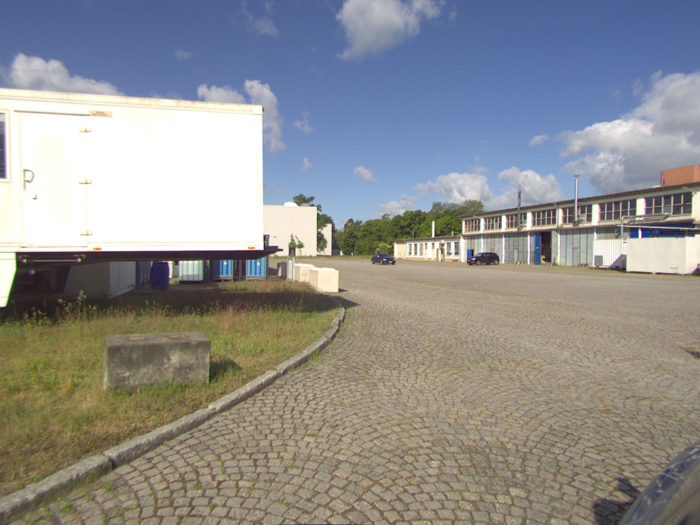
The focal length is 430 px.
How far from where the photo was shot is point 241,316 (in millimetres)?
8276

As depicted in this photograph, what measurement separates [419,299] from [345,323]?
18.0 feet

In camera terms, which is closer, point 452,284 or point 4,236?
point 4,236

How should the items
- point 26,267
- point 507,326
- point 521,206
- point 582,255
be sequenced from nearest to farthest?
1. point 26,267
2. point 507,326
3. point 582,255
4. point 521,206

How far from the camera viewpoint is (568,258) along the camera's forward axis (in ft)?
171

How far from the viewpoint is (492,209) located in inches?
2527

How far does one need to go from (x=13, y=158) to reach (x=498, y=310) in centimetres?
1078

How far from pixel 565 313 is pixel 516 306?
137cm

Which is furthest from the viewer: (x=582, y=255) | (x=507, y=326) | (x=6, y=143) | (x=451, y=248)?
(x=451, y=248)

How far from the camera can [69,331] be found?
623cm

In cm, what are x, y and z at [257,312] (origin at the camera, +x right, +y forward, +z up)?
(-173, 796, -88)

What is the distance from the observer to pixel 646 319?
10755 mm

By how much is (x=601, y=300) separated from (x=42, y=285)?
1521 centimetres

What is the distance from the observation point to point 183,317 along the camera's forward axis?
757 cm

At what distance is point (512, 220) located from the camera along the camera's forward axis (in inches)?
2412

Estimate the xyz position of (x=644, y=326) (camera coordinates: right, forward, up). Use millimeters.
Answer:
(6201, 9589, -1300)

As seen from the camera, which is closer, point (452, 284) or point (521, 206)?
point (452, 284)

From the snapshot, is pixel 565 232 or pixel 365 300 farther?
pixel 565 232

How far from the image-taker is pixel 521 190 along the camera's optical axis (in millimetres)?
57709

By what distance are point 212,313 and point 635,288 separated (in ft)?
55.7

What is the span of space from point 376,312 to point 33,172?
7433 millimetres

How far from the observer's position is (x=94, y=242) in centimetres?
676

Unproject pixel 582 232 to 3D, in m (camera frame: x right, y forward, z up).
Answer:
(25.84, 50.07, 3.18)
